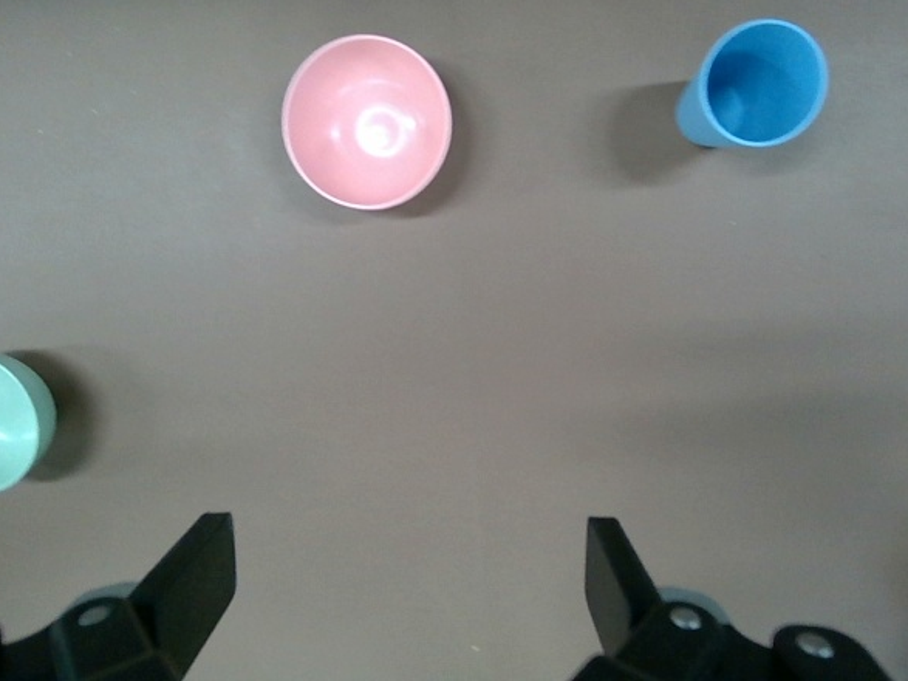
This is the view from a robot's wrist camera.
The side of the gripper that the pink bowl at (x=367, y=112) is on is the left.
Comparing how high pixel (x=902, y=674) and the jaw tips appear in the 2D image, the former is lower.
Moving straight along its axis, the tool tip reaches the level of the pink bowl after 0.381 m.
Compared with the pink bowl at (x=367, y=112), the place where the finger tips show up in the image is lower.
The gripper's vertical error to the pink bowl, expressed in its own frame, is 0.191 m up.
